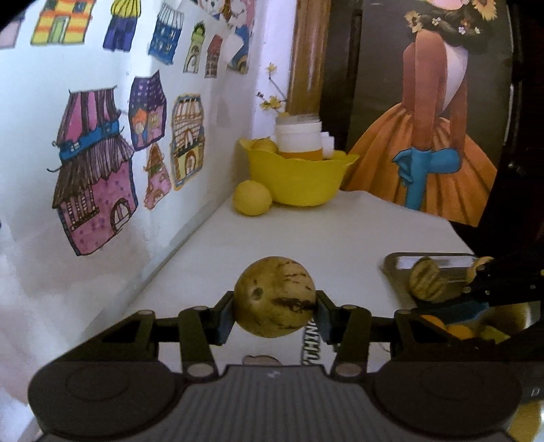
[request] Identify the one closer to the camera: the spot at 225,118 or the spot at 77,214.
1: the spot at 77,214 2: the spot at 225,118
[reply] 1
[request] depth from camera for the tan fruit at 274,298
1: 12.9 centimetres 2: 5.9 centimetres 3: 19.0 centimetres 4: 8.7 centimetres
[reply] 1
[request] Tell me the distance from the camera to the spot at 400,94.
1: 31.5 centimetres 2: 61.2 centimetres
[reply] 2
[request] how far is it the spot at 172,281 to the tan fruit at 274,298
1: 15.6 centimetres 2: 34.1 centimetres 3: 3.3 centimetres 4: 7.1 centimetres
[reply] 1
[request] How distant is the spot at 77,214 from the spot at 221,402?
1: 33.5 centimetres 2: 15.2 centimetres
[reply] 2
[request] When you look at this picture and think about how far things are from the camera, which would you say is nearer, the spot at 221,402 or the spot at 407,160?
1: the spot at 407,160 2: the spot at 221,402
[reply] 2
